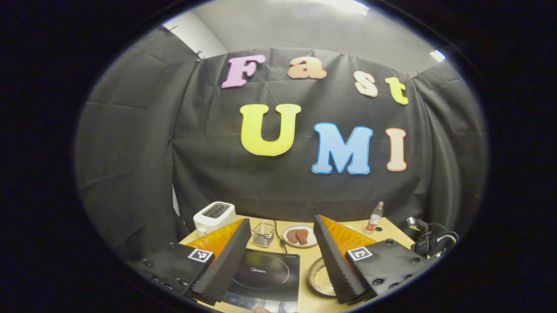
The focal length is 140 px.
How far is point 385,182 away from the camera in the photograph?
2.019ft

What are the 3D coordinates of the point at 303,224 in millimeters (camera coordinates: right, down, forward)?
(138, 419, 669)

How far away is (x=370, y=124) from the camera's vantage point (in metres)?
0.622

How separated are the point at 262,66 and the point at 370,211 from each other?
1.228m

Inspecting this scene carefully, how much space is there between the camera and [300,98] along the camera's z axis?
2.232 ft

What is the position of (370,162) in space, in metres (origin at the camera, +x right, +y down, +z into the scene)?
(0.496, 0.033, 0.637)

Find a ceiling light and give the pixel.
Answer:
[437,55]

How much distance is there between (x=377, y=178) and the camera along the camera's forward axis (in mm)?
630

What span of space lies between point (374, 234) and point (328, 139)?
25.25 inches

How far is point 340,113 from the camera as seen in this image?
654 millimetres

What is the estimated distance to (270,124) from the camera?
720 mm

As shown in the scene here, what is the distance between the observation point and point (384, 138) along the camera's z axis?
23.77 inches

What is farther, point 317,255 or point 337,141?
point 337,141

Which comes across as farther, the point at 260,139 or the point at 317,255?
the point at 260,139

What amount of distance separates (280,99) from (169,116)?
750 millimetres

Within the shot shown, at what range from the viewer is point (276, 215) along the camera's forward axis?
76.4cm

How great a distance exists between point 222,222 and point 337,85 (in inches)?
37.77

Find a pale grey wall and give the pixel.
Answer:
(278, 30)
